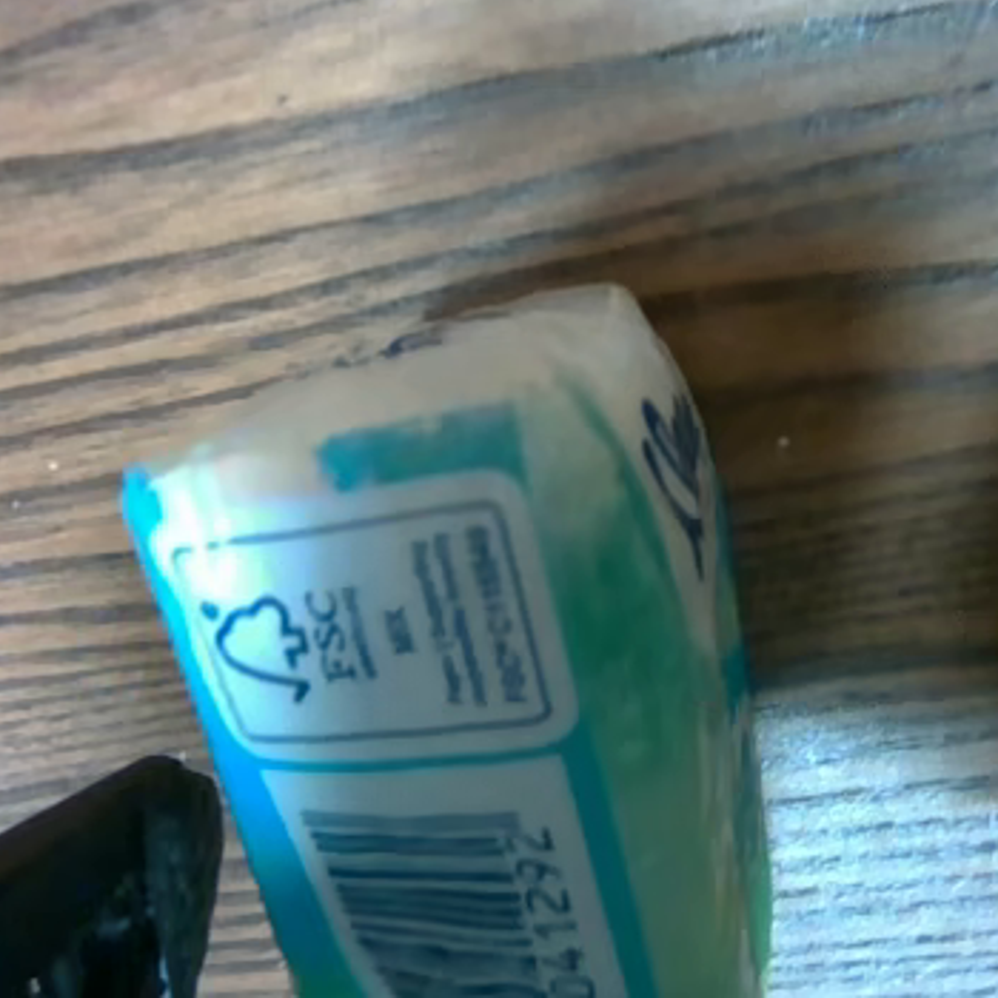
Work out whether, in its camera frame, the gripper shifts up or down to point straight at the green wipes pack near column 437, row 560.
Up.
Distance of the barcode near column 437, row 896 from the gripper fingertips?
~5.1 centimetres.
